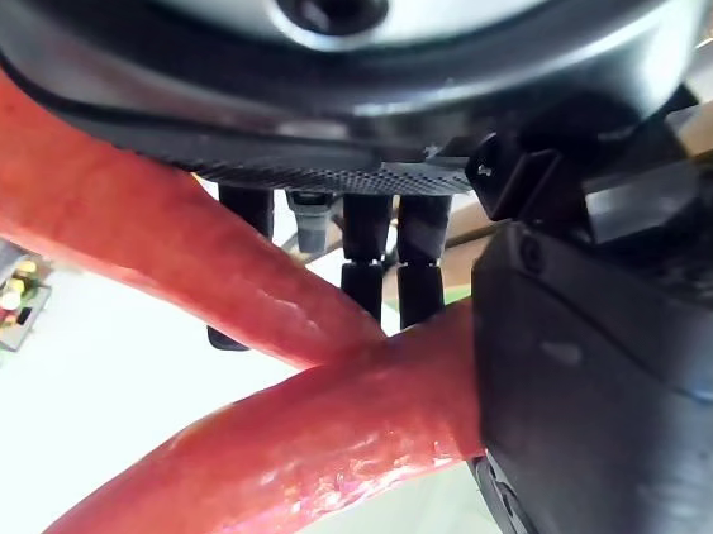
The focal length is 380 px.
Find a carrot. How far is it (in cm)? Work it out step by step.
Position in the image: (324, 440)
Edges: (232, 406), (289, 532)
Apparent size = √((289 − 232)² + (532 − 406)²) = 138 px
True size ≈ 2.8 cm
Distance from the camera = focal length × true size ÷ apparent size = 380 × 2.8 ÷ 138 = 7.7 cm
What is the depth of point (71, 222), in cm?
7.8
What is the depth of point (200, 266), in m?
0.086
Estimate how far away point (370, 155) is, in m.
0.061
